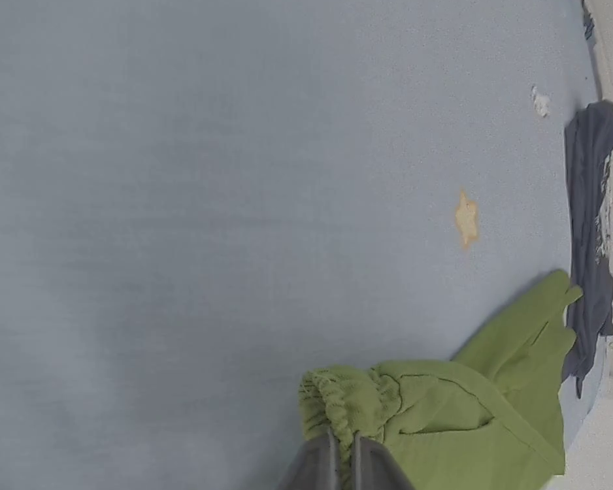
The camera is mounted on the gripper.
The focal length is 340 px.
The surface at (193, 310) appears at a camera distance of 0.109 m.
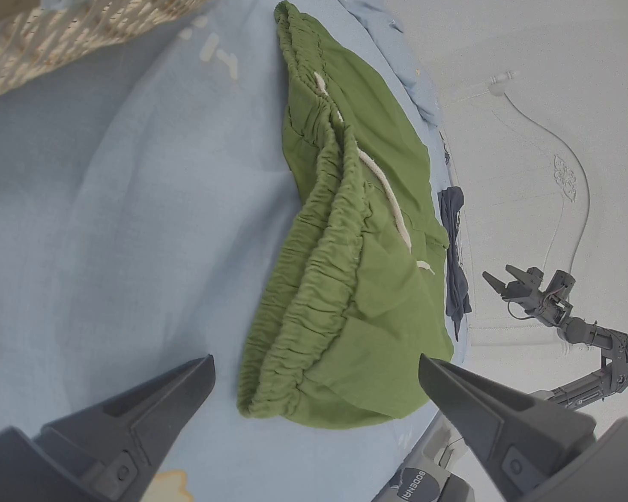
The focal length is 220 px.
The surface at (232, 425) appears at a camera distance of 0.090 m.
